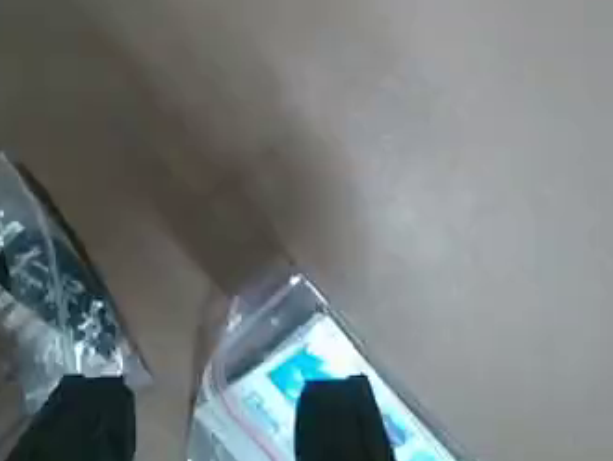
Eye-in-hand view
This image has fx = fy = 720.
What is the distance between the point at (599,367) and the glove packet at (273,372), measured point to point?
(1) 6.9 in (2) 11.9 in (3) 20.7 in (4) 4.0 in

(4)

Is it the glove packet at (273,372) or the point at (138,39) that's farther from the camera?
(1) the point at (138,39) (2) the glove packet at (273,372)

(2)

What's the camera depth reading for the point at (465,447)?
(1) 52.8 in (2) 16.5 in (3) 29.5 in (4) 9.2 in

(4)

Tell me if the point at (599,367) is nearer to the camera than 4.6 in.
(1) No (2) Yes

(1)

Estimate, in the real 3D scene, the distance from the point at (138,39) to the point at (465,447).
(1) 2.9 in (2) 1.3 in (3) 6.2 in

(3)

